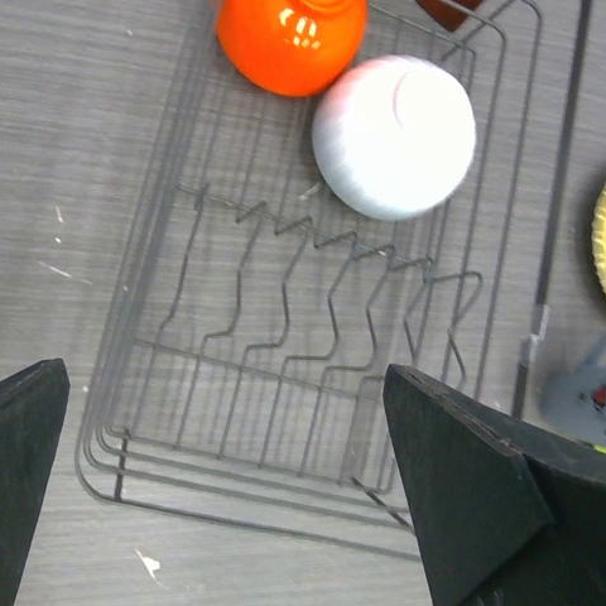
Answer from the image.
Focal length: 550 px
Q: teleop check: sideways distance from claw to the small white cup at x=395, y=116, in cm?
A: Right: 11 cm.
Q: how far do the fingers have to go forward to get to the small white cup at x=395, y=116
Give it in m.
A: 0.23 m.
